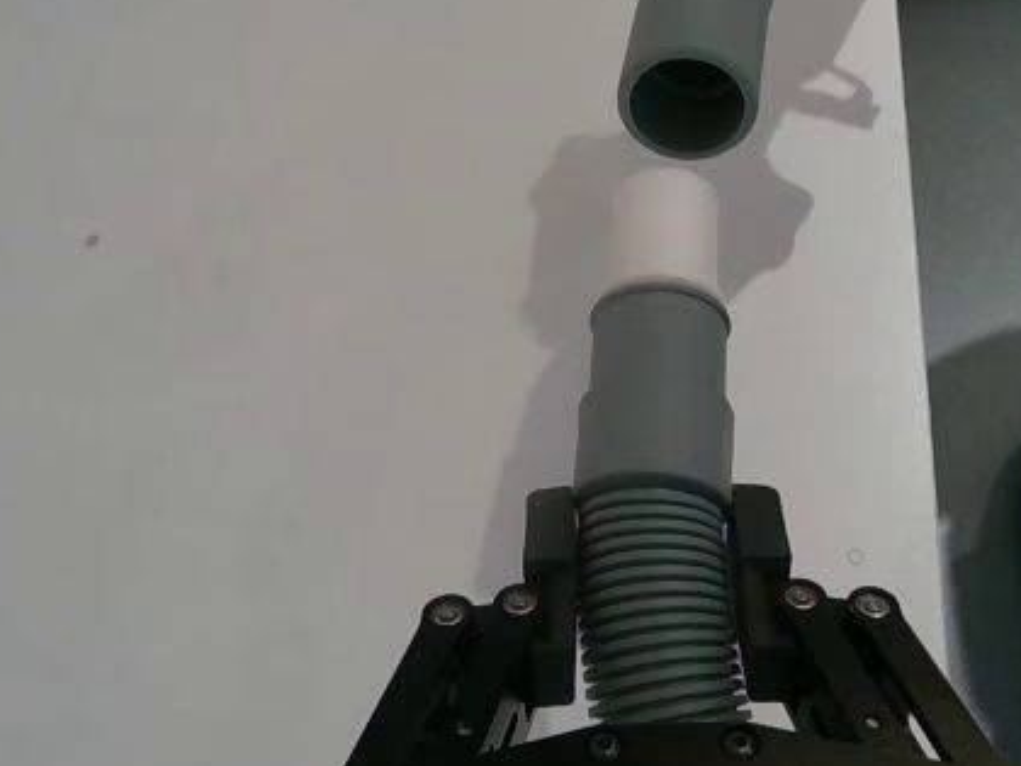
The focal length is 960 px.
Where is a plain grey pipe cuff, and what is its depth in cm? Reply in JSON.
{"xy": [703, 8], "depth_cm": 20.4}
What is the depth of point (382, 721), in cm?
13.5
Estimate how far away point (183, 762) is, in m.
0.288
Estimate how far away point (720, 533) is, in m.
0.167
